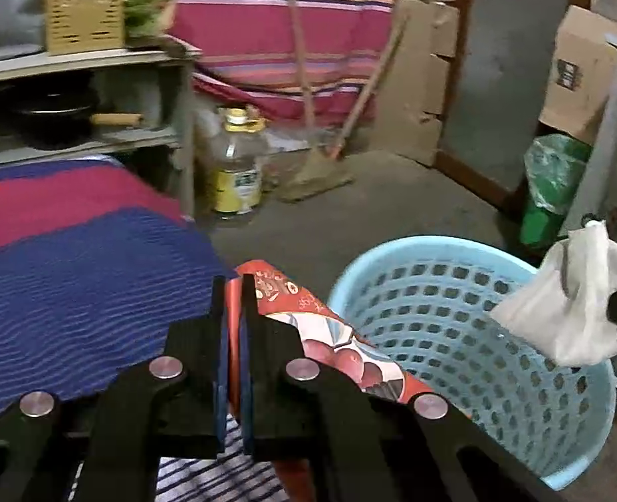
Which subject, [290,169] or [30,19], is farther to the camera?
[290,169]

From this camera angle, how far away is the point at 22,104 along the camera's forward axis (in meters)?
0.646

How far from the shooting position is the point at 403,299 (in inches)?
15.61

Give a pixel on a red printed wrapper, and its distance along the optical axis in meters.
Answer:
(326, 336), 0.130 meters

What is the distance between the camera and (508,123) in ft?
4.672

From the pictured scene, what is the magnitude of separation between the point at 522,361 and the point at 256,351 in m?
0.381

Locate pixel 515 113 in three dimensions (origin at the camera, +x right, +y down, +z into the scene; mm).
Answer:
(821, -483, 1382)

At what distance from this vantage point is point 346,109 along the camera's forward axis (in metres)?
1.584

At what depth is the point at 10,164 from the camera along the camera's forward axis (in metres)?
0.656

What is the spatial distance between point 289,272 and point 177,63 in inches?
24.11

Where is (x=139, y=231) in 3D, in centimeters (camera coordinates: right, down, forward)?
(-14.0, -1.4, 32.3)

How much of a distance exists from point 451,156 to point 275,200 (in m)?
0.837

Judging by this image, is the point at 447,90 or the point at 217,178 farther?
the point at 447,90

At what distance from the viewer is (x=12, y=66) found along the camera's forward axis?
21.37 inches

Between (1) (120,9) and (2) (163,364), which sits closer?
(2) (163,364)

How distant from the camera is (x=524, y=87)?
1.314 metres

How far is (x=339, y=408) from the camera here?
0.072m

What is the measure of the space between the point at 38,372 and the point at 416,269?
321mm
